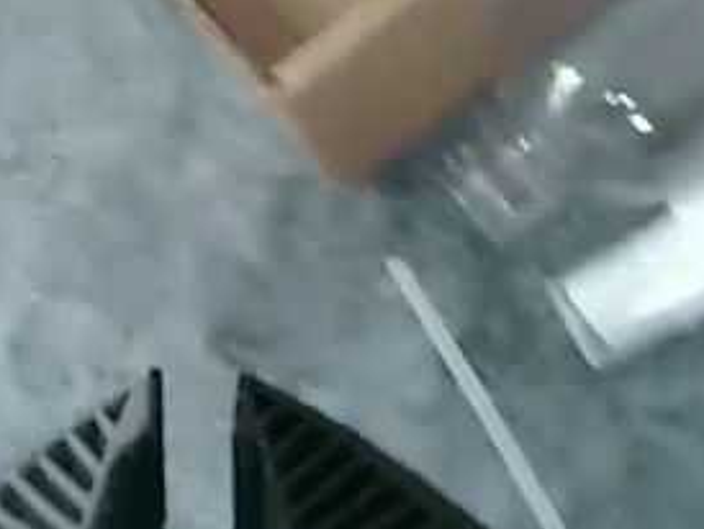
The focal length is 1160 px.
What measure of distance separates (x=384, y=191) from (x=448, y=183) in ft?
0.041

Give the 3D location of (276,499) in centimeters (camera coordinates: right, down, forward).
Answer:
(-0.7, 2.2, 10.9)

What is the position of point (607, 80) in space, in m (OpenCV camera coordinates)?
(0.048, -0.035, 0.223)

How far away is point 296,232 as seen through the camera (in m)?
0.229

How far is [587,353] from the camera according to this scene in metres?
0.215

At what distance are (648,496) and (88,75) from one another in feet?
0.458

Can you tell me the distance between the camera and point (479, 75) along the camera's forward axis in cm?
22.5

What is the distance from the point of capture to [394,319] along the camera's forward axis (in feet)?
0.728

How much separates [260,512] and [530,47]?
0.139 meters

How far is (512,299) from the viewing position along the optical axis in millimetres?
219

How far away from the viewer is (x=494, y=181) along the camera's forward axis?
224 millimetres

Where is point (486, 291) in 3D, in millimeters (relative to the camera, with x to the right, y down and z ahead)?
(25, 5, 220)

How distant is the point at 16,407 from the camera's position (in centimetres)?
23.4

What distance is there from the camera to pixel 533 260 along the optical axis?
220 millimetres

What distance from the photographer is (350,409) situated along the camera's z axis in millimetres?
221

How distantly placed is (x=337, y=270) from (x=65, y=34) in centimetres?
8.2

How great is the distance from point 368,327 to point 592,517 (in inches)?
2.05
